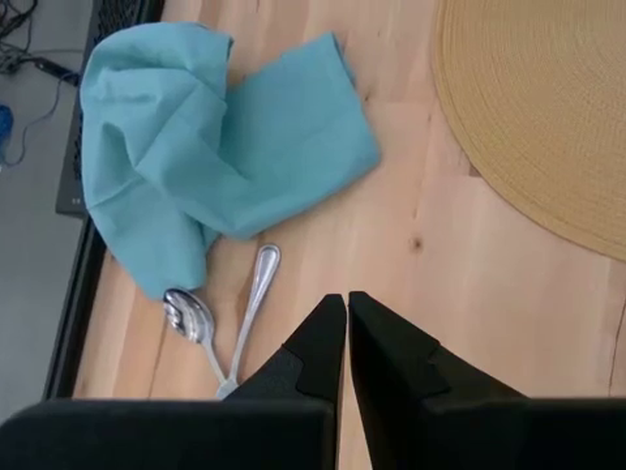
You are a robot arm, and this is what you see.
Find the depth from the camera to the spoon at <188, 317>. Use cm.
38.1 cm
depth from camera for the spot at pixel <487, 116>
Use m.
0.331 m
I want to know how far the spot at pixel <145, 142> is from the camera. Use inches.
13.5 in
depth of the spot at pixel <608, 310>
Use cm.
28.3 cm
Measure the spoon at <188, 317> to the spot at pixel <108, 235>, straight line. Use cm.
11.6 cm
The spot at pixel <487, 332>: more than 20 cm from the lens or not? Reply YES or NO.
YES
